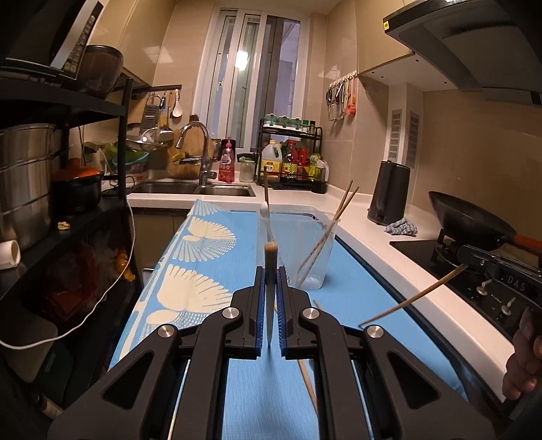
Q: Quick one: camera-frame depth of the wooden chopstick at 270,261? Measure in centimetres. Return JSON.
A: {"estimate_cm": 11.4}
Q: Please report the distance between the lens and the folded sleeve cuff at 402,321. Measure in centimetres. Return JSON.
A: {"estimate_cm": null}
